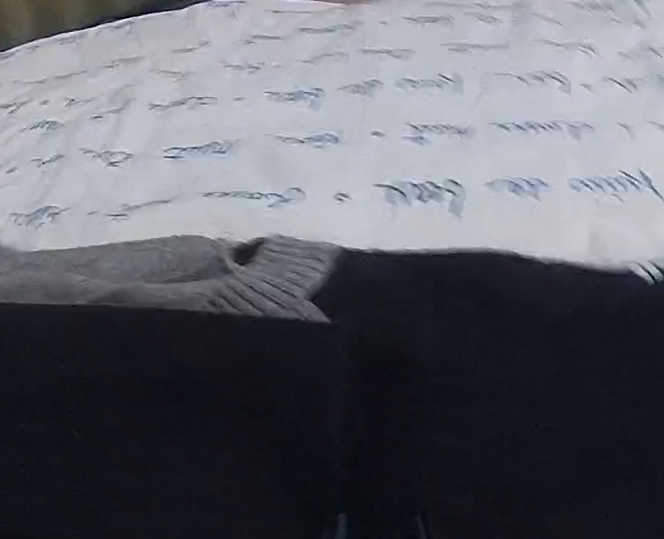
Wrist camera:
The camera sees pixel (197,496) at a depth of 16.0 cm.
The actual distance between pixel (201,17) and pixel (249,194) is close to 34.2 cm.
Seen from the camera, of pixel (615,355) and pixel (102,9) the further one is pixel (102,9).
